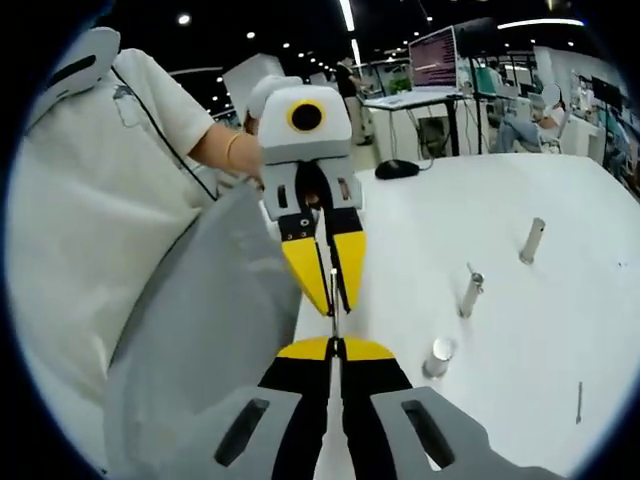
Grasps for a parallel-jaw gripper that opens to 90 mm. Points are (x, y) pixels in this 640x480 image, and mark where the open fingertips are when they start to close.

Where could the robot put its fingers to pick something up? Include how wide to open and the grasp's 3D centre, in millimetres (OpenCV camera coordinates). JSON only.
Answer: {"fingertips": [[422, 388], [450, 333]], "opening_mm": 55, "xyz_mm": [89, 96, 140]}

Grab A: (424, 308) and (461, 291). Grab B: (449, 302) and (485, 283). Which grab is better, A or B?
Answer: B

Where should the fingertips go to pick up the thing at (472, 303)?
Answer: [[452, 304], [487, 288]]

